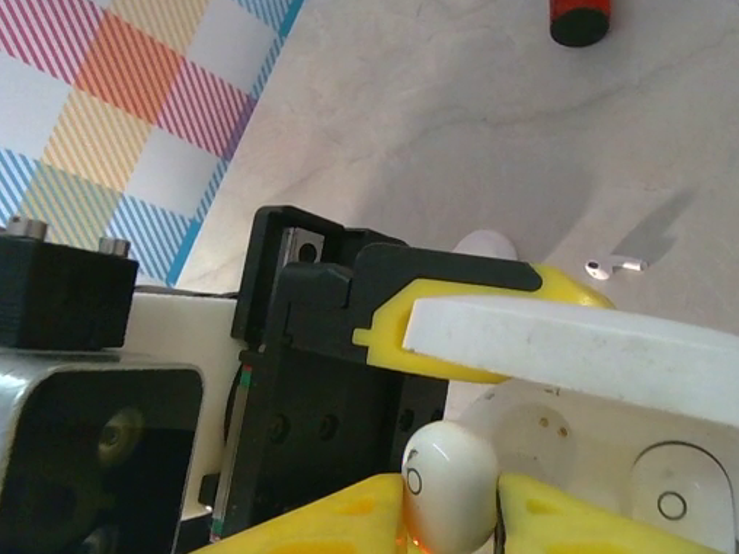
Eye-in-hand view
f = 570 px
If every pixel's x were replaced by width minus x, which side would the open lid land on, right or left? left
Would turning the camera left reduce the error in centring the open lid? no
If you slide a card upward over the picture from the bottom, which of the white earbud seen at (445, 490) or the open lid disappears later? the open lid
